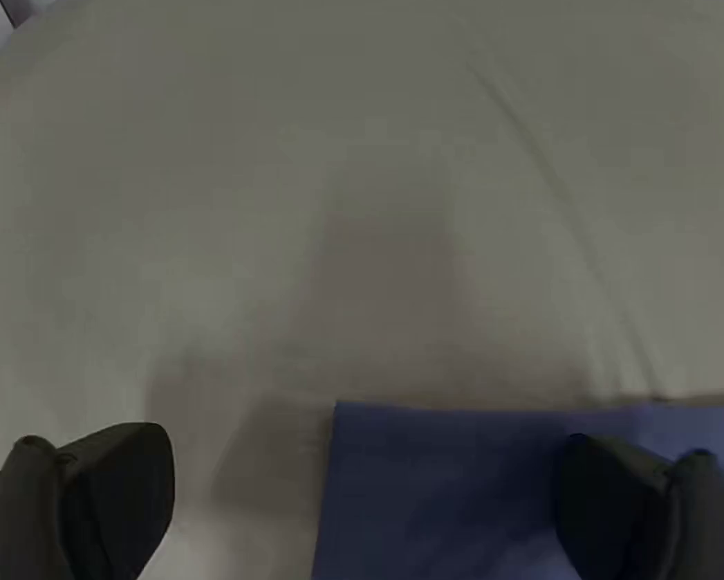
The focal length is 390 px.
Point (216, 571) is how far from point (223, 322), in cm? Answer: Close to 8.4 cm.
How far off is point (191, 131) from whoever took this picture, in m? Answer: Roughly 0.188 m from the viewpoint.
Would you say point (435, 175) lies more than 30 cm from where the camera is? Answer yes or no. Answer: no
